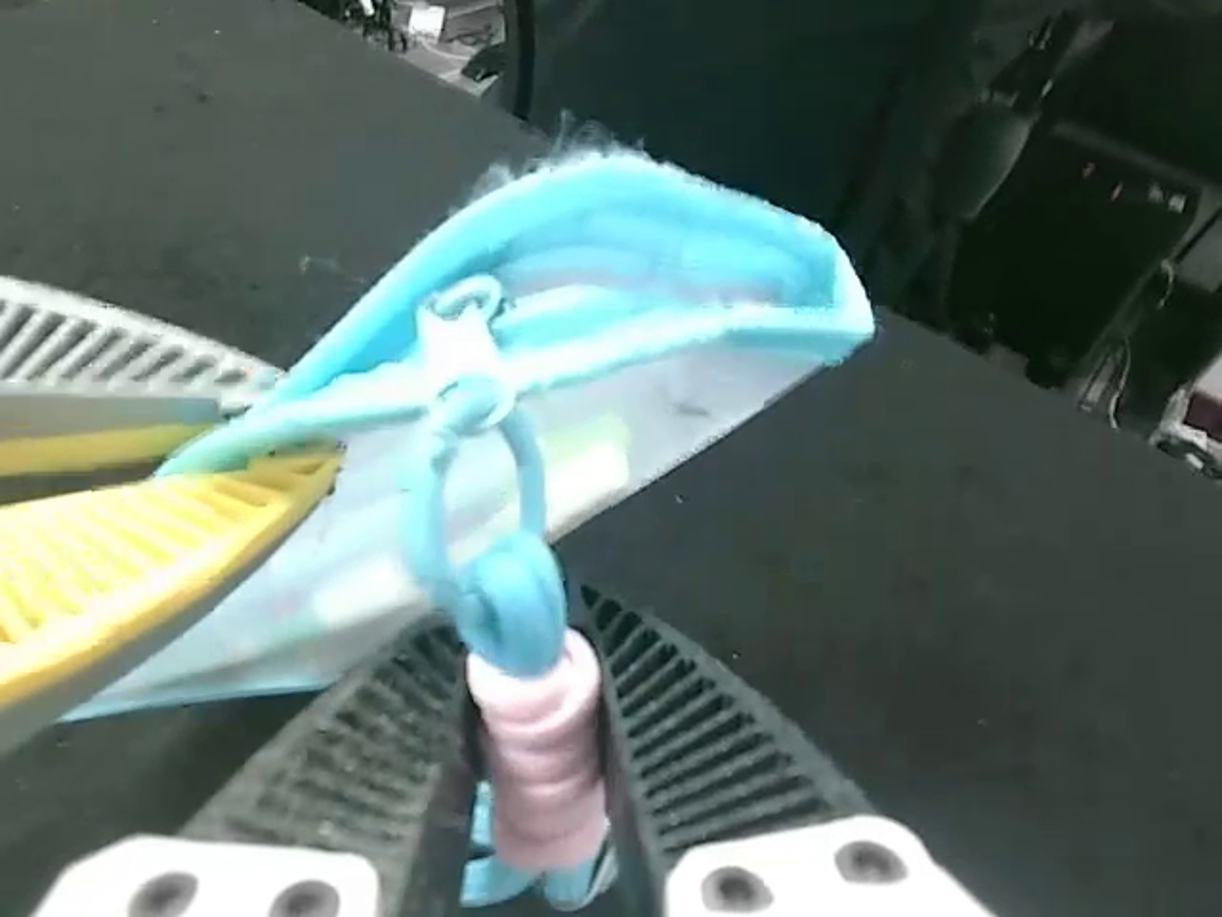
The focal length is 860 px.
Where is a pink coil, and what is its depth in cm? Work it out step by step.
Position in the image: (541, 721)
Opposite edges: (487, 761), (596, 743)
Span in the image = √((596 − 487)² + (761 − 743)²) = 110 px
Physical span ≈ 1.4 cm
Depth = focal length × physical span / span in the image = 860 × 1.4 / 110 = 10.9 cm
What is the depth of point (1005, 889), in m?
0.268
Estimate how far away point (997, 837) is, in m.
0.277
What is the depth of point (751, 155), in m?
0.672
